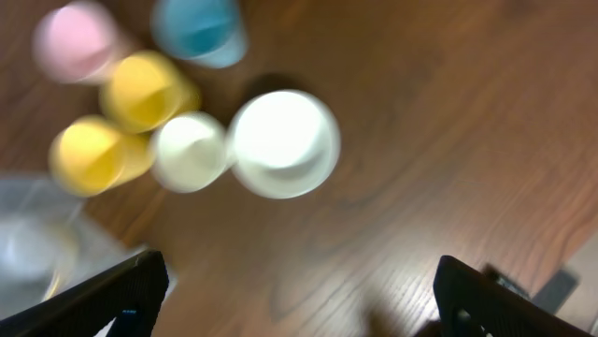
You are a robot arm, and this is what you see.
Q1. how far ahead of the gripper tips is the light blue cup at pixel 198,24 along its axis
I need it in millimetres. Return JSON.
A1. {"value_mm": 297}

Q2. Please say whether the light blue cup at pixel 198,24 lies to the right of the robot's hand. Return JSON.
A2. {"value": false}

